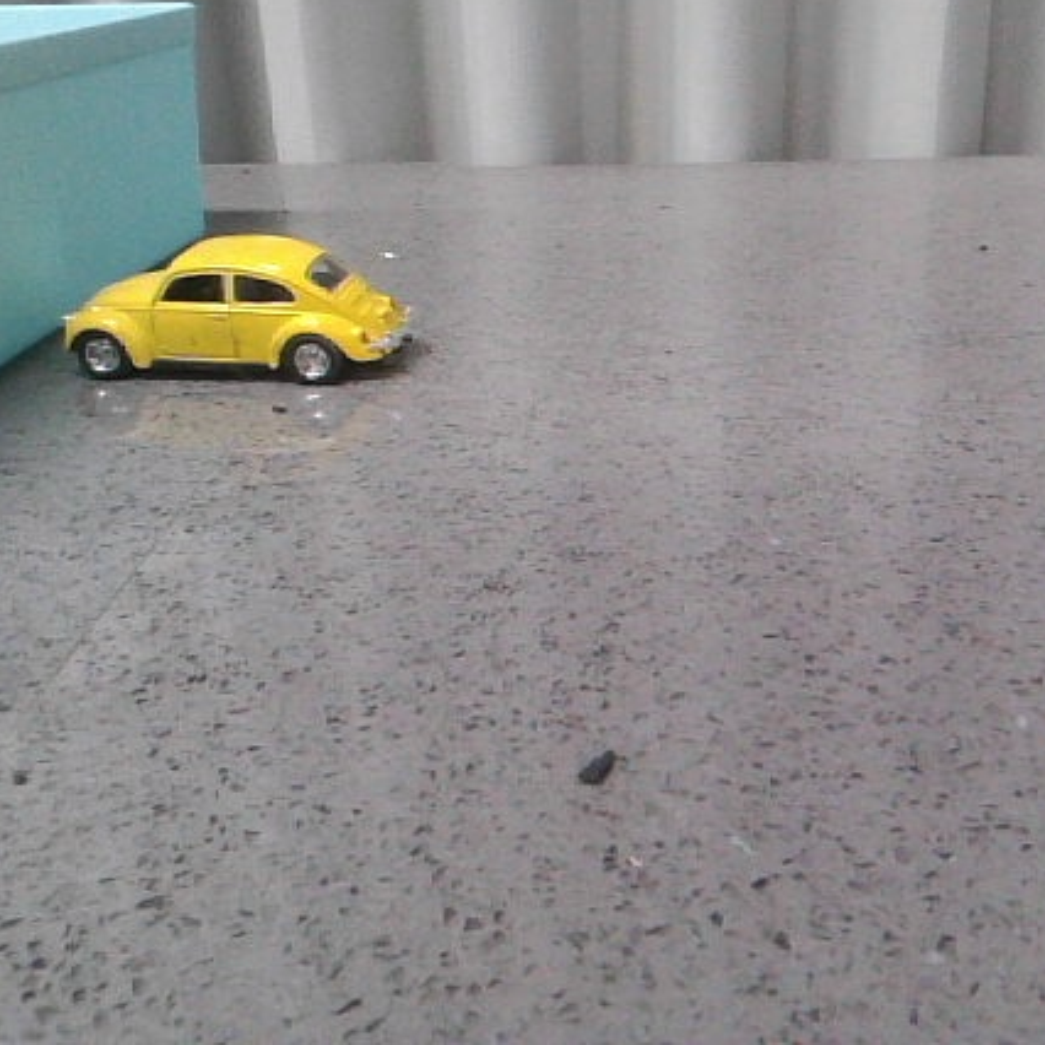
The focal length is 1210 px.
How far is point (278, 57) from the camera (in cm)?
71.1
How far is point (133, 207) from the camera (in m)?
0.490
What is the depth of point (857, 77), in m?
0.735
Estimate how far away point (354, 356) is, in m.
0.386
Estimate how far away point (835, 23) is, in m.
0.750
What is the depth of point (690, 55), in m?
0.698
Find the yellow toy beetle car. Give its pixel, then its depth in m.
(288, 302), 0.379 m
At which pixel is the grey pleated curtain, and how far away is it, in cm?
(342, 13), 71.4 cm
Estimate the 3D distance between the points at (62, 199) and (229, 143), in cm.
39.2
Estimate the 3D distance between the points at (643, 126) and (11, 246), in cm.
46.8
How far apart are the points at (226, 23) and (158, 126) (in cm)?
32.7
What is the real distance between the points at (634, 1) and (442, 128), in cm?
15.0
